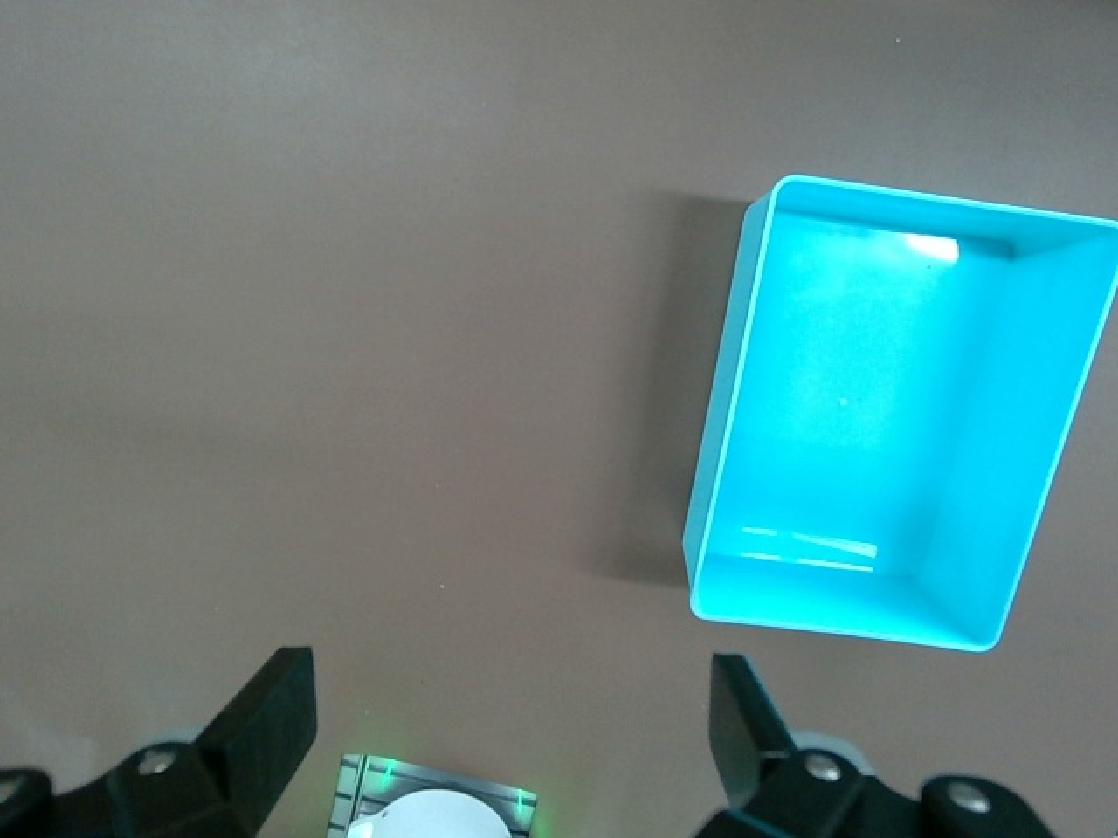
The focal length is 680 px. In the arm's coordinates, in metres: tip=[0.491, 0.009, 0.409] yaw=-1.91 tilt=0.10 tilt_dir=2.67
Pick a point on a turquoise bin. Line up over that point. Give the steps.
Turquoise bin: pixel (727, 437)
Going straight down, the gripper lands at: (552, 385)
Offset right in the image: about 0.120 m
Offset up in the image: about -0.017 m
Image right, in the arm's axes = (cos(yaw), sin(yaw)) = (cos(-1.91), sin(-1.91)) = (-0.333, -0.943)
Image up, in the arm's axes = (-sin(yaw), cos(yaw)) = (0.943, -0.333)
Move = offset right * image right + offset up * image up = 0.120 * (-0.333, -0.943) + (-0.017) * (0.943, -0.333) = (-0.056, -0.107) m
New position = tip + move = (0.491, 0.009) + (-0.056, -0.107) = (0.435, -0.098) m
Length of the move = sqrt((-0.056)^2 + (-0.107)^2) = 0.121 m
Lined up already (within 0.02 m)? 0.121 >= 0.02, so no
